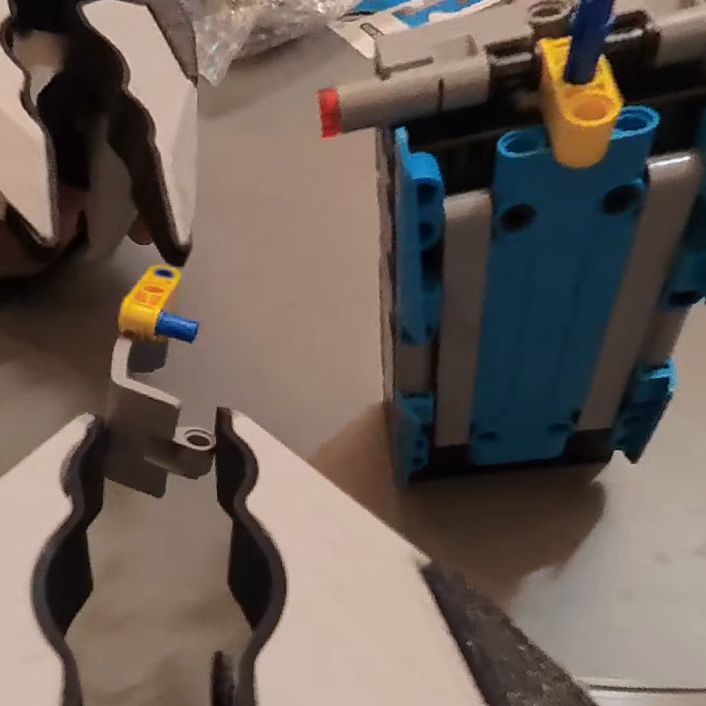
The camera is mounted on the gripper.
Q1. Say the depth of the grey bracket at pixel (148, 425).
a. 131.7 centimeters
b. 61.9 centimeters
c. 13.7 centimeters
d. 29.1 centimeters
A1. c

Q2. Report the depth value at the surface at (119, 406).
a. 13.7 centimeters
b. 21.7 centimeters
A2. a

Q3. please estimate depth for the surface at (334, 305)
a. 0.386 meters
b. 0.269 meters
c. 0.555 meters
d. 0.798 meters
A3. b

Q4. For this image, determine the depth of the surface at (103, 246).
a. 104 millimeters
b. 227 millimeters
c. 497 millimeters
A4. b

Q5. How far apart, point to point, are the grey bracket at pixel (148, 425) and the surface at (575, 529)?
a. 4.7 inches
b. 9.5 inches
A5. a

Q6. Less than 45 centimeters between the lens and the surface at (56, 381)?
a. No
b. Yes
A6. b

